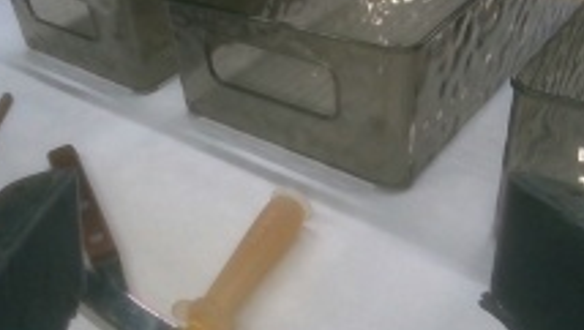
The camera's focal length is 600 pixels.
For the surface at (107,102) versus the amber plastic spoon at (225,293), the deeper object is the surface at (107,102).
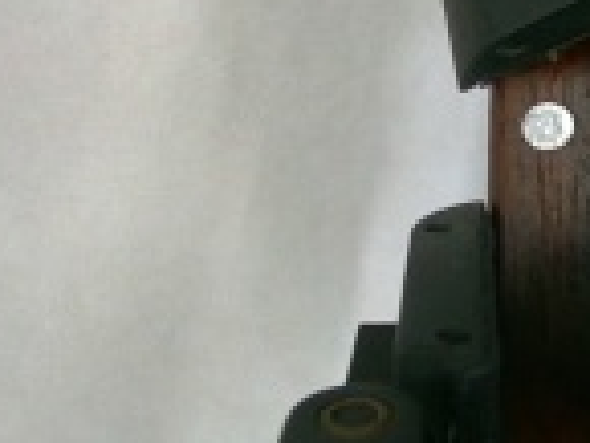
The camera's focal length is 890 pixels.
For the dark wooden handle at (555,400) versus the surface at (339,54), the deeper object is the surface at (339,54).
